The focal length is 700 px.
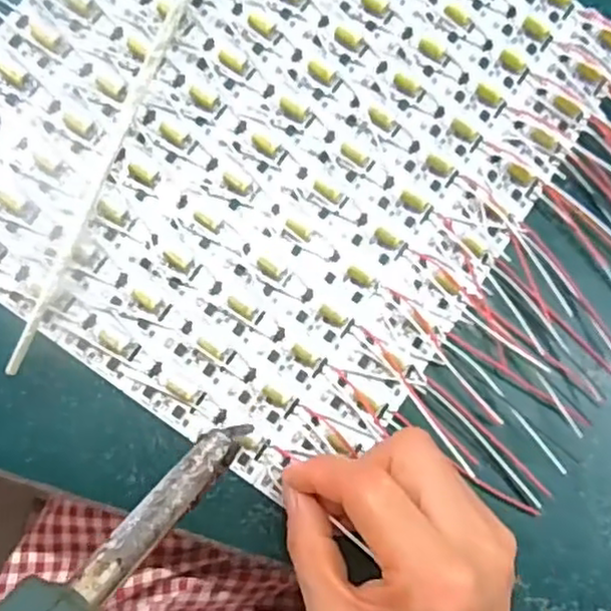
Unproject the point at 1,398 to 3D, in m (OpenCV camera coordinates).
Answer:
(-0.129, 0.040, 0.283)

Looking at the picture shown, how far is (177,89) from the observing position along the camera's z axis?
0.319m

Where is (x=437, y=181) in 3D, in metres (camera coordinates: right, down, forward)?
(0.061, -0.057, 0.342)

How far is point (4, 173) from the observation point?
0.297 metres

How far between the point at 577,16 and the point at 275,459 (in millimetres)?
268

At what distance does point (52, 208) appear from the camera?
29.8 cm

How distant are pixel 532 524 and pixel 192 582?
0.550ft

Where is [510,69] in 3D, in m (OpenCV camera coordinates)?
(0.098, -0.113, 0.361)

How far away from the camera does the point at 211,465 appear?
244 mm

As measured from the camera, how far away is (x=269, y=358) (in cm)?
30.9

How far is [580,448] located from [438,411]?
7.0 cm

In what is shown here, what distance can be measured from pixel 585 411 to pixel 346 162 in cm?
16.2

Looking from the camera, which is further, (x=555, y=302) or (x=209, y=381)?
(x=555, y=302)

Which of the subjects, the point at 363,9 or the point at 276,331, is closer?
the point at 276,331

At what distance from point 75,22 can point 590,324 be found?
277 millimetres

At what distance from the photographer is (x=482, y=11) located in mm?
363

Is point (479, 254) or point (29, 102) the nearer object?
point (29, 102)

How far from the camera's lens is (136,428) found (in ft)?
0.962

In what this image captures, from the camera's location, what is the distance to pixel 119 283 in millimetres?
300

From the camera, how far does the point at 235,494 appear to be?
297 millimetres

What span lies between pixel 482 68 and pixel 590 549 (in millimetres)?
234
